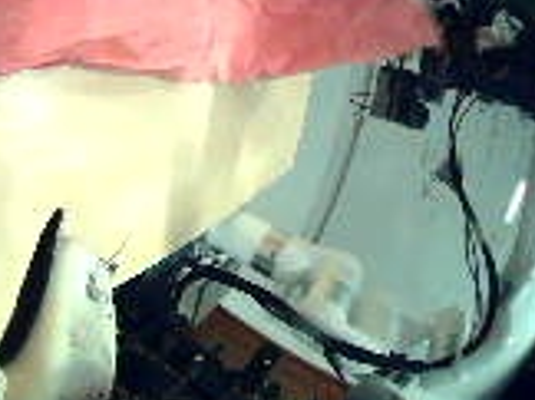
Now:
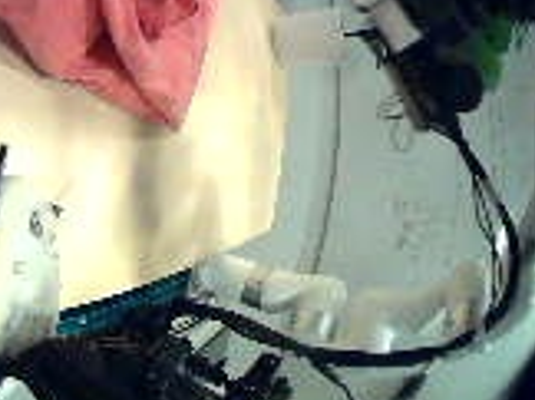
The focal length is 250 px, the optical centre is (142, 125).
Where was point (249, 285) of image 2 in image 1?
[261, 254]
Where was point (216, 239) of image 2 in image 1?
[227, 201]
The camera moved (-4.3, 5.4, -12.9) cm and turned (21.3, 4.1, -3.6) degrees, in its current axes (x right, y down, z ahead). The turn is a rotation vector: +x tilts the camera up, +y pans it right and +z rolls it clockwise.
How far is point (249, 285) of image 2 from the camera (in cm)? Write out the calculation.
Same point in image 1: (261, 254)
Lens distortion: too large to triangulate
Depth ≈ 42.4 cm
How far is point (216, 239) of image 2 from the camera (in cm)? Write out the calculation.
Same point in image 1: (227, 201)
Lens distortion: too large to triangulate
Depth ≈ 48.3 cm
